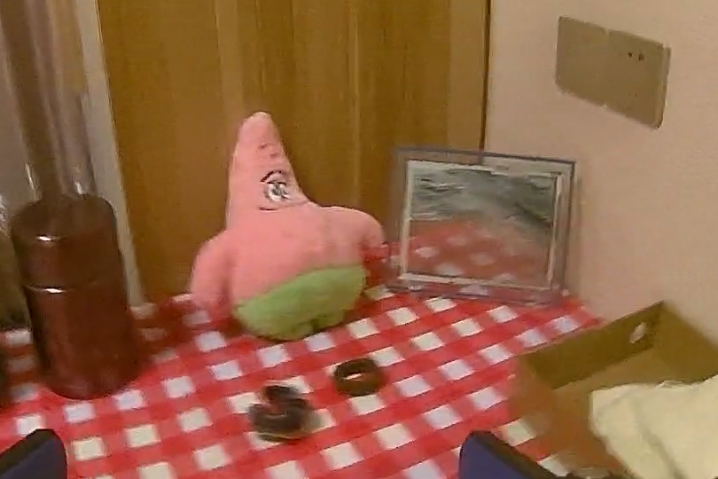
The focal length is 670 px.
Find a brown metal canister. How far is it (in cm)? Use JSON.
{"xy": [66, 242], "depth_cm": 60.7}
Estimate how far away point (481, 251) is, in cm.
76.0
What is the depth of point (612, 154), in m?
0.666
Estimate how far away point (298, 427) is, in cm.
60.2
